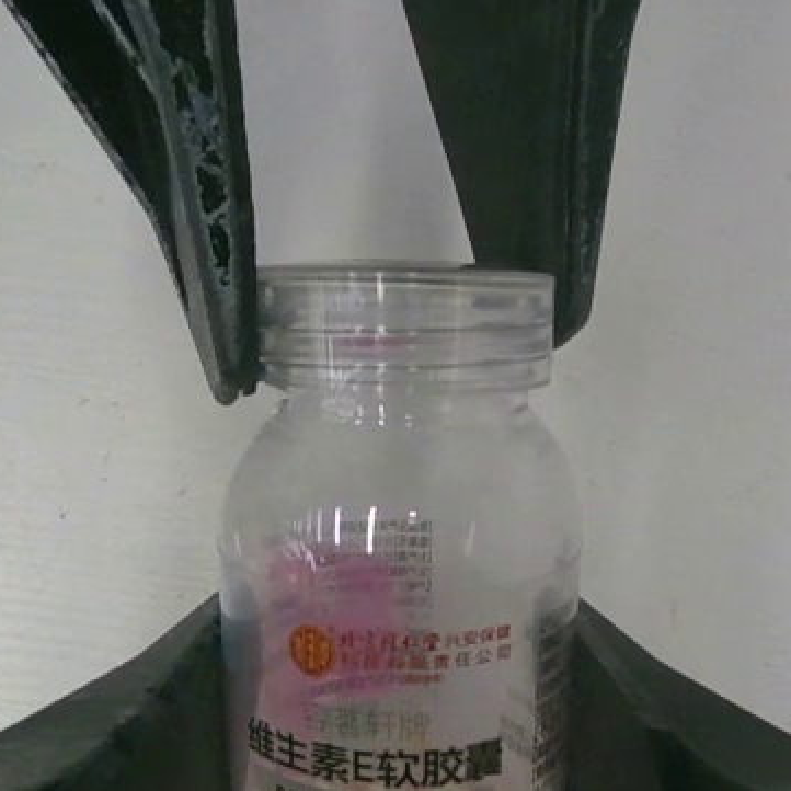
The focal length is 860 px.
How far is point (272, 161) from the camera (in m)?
0.285
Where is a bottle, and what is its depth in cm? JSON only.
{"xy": [402, 520], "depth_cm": 9.8}
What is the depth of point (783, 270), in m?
0.309
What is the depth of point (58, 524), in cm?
25.9
